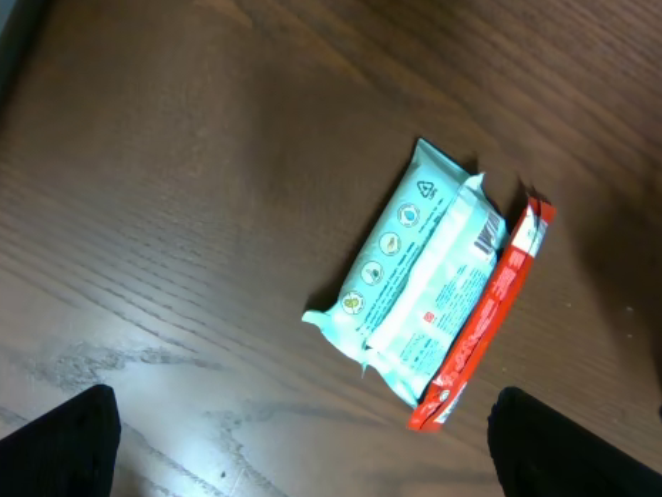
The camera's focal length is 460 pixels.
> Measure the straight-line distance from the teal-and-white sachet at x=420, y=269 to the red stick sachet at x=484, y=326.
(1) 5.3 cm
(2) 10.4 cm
(1)
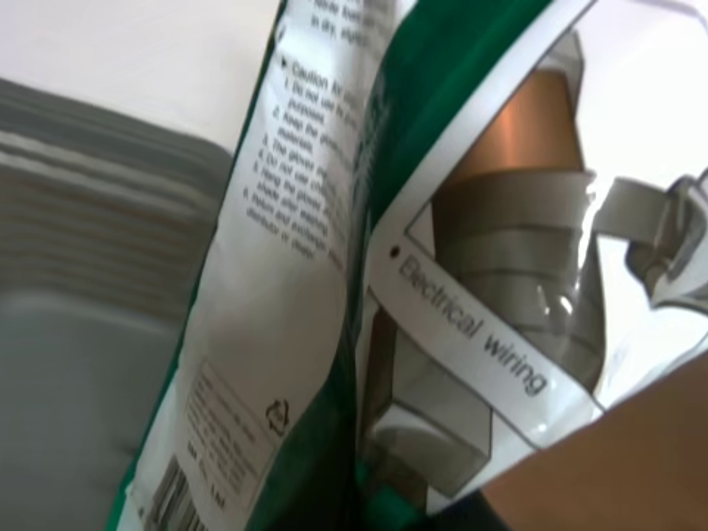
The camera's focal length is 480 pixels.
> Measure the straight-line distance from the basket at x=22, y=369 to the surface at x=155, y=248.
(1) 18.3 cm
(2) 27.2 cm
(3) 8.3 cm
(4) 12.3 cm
(1)
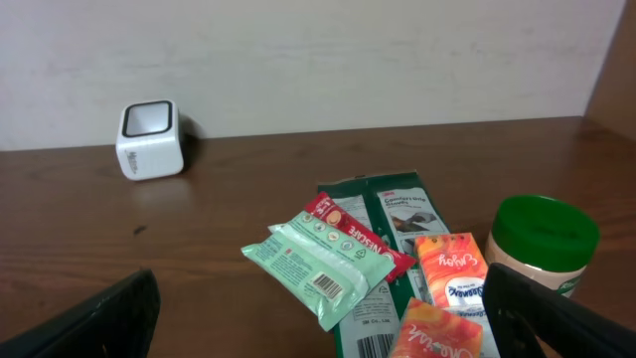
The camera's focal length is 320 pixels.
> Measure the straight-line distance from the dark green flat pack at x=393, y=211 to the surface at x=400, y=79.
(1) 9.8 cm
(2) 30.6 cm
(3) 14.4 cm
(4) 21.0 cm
(2)
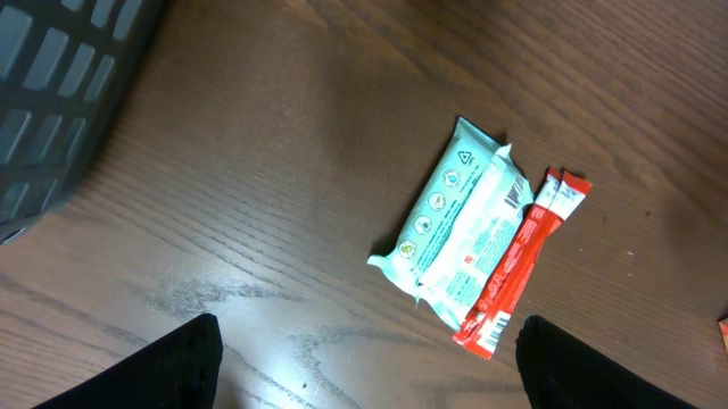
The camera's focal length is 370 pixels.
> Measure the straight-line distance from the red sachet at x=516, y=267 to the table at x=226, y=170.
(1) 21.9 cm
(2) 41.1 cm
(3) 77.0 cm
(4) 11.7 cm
(1)
